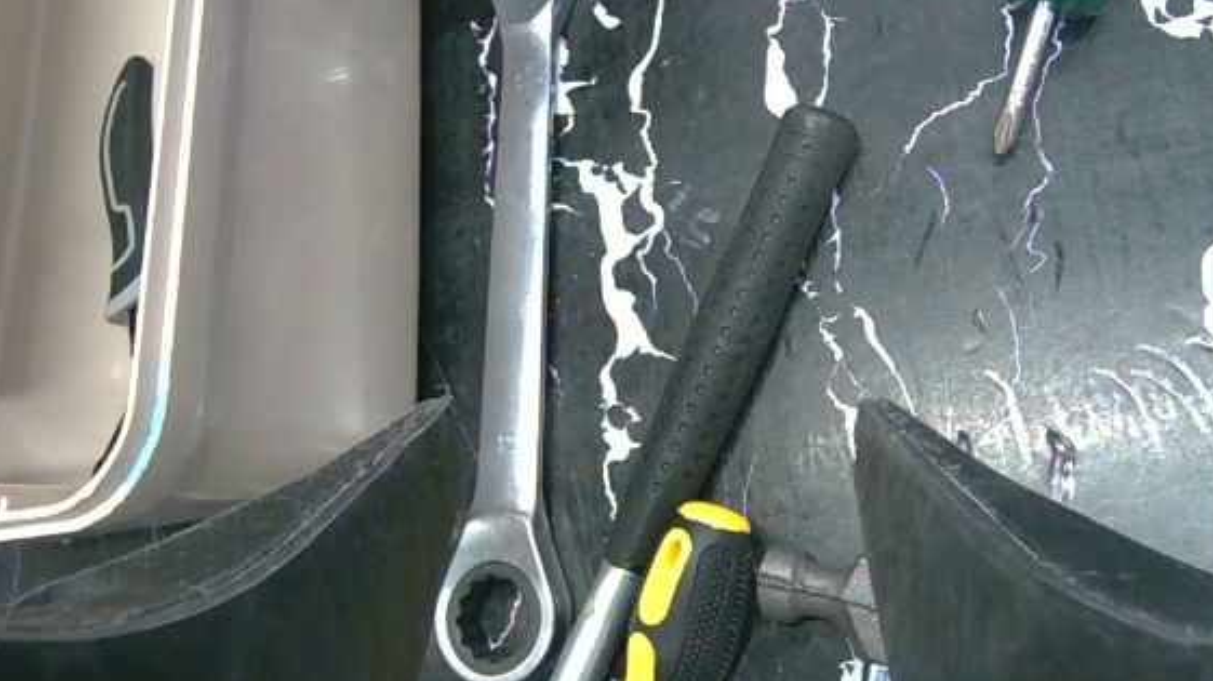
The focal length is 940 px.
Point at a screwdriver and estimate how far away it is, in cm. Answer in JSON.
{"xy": [692, 610], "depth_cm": 21.3}
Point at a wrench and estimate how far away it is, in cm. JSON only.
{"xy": [500, 571], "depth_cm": 24.6}
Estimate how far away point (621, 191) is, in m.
0.28
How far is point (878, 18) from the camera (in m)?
0.26
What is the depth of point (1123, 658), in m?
0.06
